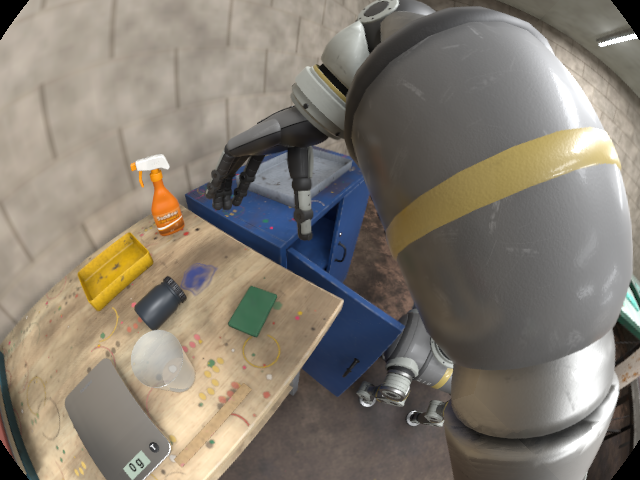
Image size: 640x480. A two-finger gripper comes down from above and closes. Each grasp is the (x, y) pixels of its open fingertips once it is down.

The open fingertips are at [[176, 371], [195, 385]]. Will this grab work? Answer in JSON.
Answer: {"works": true}

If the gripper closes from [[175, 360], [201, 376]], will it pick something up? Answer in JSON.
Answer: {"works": true}

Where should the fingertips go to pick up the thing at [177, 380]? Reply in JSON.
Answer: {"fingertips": [[168, 399], [198, 357]]}

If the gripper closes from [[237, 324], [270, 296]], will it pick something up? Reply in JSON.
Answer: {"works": false, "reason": "too_narrow"}

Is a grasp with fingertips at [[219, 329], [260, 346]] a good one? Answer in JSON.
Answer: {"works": false, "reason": "misses"}

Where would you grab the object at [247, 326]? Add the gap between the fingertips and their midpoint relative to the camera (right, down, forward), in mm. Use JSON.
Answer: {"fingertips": [[234, 304], [273, 319]], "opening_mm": 85, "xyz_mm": [-127, 137, 408]}

